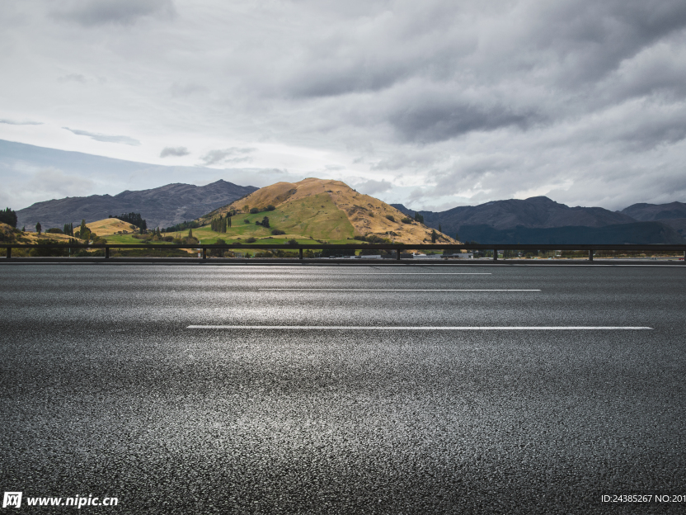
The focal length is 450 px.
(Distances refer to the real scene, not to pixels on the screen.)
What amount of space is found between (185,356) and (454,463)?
11.8 feet

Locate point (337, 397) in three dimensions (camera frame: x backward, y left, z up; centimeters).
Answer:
(-398, 4, -125)

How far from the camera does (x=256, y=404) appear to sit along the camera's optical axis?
3.85 m

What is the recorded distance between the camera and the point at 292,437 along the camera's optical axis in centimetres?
324

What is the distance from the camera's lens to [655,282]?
12.6 metres

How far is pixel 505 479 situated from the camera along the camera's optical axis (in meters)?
2.63

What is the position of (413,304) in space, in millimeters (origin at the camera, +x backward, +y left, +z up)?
(-8835, -1414, -932)

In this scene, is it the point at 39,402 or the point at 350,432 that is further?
the point at 39,402

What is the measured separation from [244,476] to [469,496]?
1339 millimetres

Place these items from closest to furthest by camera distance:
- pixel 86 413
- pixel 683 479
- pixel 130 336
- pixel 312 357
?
pixel 683 479 → pixel 86 413 → pixel 312 357 → pixel 130 336

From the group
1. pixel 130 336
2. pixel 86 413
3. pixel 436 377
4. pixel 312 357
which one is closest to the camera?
pixel 86 413

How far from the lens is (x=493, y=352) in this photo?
17.3ft

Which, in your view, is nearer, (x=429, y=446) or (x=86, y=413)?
(x=429, y=446)

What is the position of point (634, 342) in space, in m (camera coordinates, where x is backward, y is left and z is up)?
(-5.68, -3.84, -1.11)

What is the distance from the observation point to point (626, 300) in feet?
30.2

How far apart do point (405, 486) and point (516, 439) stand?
3.28ft

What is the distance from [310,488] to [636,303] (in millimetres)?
8704

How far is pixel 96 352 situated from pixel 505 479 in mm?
4902

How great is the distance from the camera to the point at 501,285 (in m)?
11.9

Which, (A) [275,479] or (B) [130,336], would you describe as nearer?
(A) [275,479]

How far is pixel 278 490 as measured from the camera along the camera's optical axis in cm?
261

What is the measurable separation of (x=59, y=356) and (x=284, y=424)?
3.48m

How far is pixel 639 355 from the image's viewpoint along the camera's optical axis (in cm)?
509
